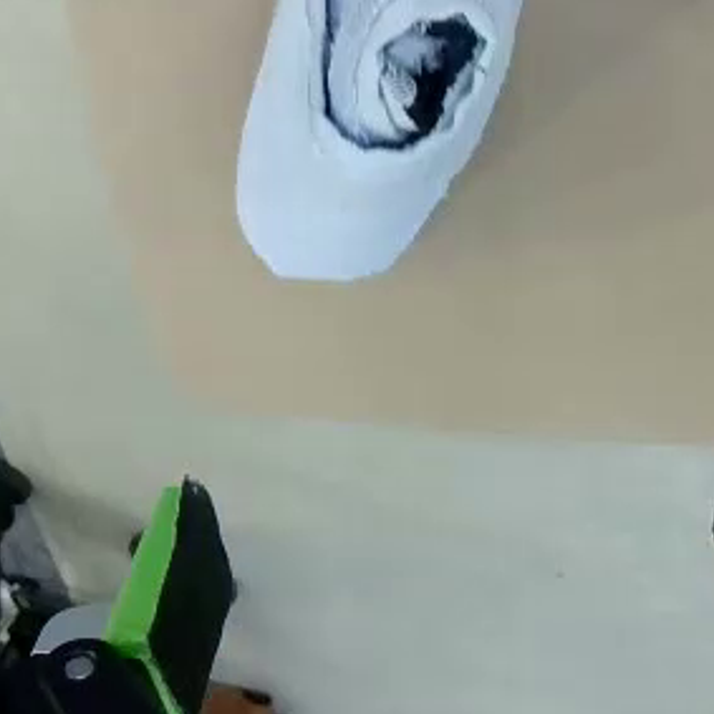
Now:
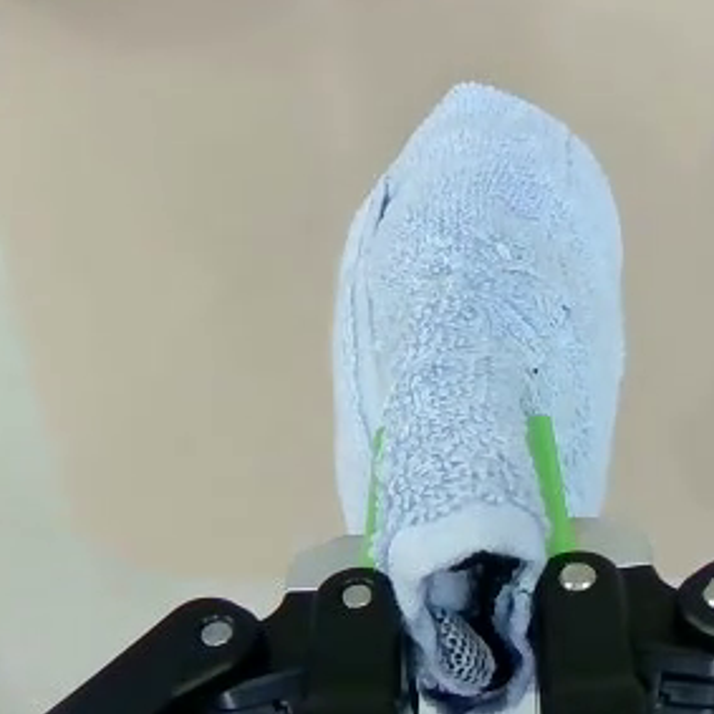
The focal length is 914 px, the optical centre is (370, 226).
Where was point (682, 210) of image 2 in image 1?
out of view
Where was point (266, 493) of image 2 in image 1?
[388, 330]
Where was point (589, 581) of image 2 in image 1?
on the gripper
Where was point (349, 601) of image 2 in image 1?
on the gripper
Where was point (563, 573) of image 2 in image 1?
on the gripper
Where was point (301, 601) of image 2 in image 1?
on the gripper
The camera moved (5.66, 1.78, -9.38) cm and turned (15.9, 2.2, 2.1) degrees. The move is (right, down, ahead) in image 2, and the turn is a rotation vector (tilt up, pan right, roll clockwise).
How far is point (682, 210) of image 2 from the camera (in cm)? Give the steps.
Match in image 1: out of view, so can't triangulate
Estimated depth ≈ 43.1 cm
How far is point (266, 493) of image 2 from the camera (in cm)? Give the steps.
Match in image 1: (388, 330)
Lens distortion: too large to triangulate
Estimated depth ≈ 51.3 cm
